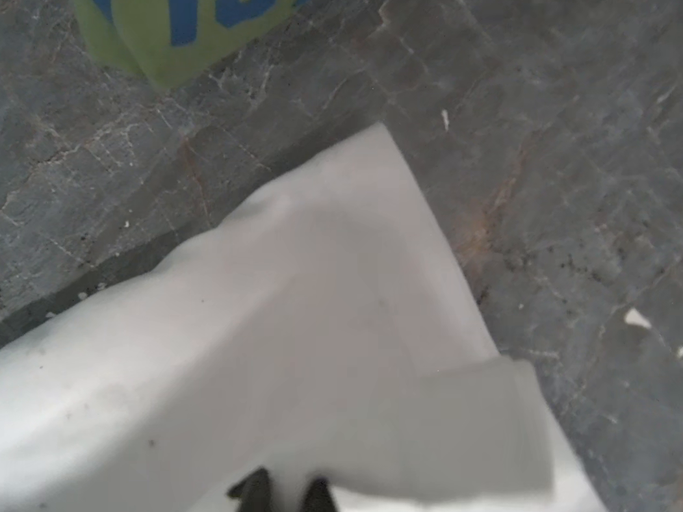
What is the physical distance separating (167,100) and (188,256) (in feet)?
0.168

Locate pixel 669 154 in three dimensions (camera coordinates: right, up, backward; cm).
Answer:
(10.3, 3.0, -15.0)

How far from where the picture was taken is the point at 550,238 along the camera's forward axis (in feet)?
0.490

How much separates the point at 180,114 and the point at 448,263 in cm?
10.0

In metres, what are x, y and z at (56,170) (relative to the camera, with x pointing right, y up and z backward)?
(-0.099, 0.028, -0.141)

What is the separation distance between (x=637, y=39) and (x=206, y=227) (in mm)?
150

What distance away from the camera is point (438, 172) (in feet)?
0.483

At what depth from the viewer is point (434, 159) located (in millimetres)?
147

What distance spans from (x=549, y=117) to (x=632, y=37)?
0.035 metres

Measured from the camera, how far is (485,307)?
0.149 metres

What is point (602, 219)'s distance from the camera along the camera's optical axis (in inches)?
5.91

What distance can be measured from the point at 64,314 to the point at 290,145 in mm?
90

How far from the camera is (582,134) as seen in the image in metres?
0.149

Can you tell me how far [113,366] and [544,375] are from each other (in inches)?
5.47

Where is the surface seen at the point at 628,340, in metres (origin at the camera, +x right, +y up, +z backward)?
(0.091, -0.025, -0.151)

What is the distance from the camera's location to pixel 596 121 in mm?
149

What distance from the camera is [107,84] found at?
14.2 centimetres

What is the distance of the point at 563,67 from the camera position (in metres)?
0.148
